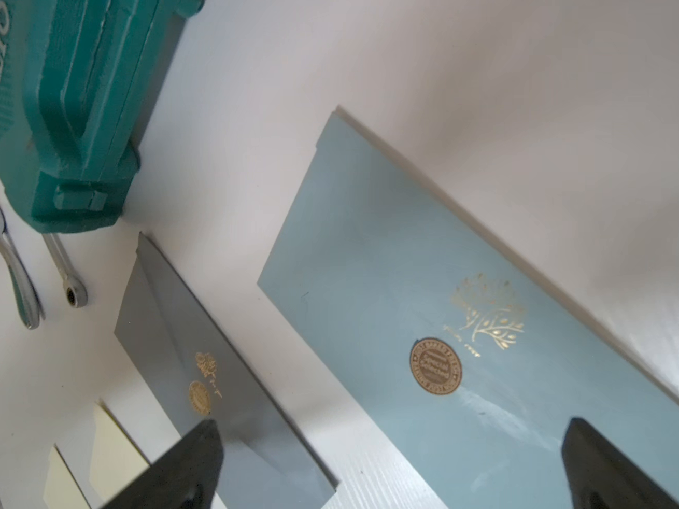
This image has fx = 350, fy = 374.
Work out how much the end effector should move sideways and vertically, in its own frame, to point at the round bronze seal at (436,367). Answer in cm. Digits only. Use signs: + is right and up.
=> (2.2, -3.5)
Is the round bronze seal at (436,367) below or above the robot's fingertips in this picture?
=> above
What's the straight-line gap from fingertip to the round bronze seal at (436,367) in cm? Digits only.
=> 7.5
